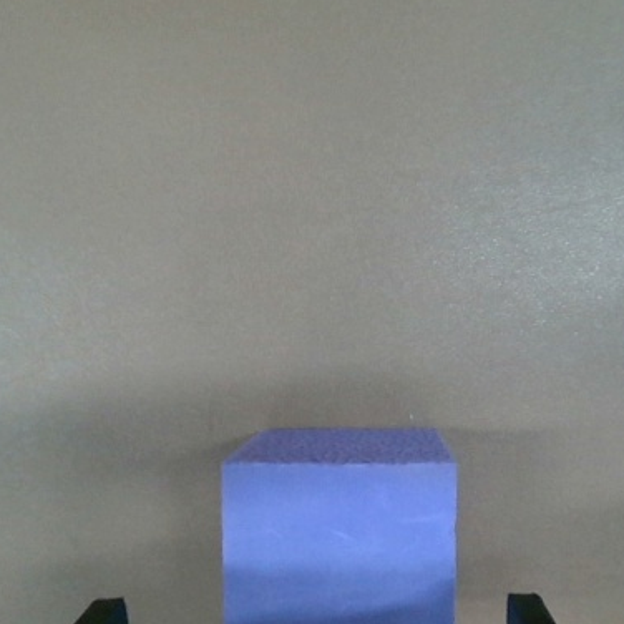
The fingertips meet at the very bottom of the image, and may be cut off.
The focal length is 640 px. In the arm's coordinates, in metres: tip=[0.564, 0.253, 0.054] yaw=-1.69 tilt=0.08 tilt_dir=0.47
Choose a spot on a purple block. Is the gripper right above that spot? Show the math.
Purple block: pixel (341, 555)
Where the gripper would land: (318, 608)
Gap right in the image: about 0.006 m
Gap up in the image: about 0.015 m
Image right, in the arm's axes = (cos(yaw), sin(yaw)) = (cos(-1.69), sin(-1.69)) = (-0.119, -0.993)
Image up, in the arm's axes = (-sin(yaw), cos(yaw)) = (0.993, -0.119)
Move = gap right * image right + gap up * image up = 0.006 * (-0.119, -0.993) + 0.015 * (0.993, -0.119) = (0.014, -0.008) m
Goal = tip + move = (0.564, 0.253) + (0.014, -0.008) = (0.578, 0.245) m
Distance to move = sqrt(0.014^2 + (-0.008)^2) = 0.016 m
Lined up (within 0.02 m)? 0.016 < 0.02, so yes
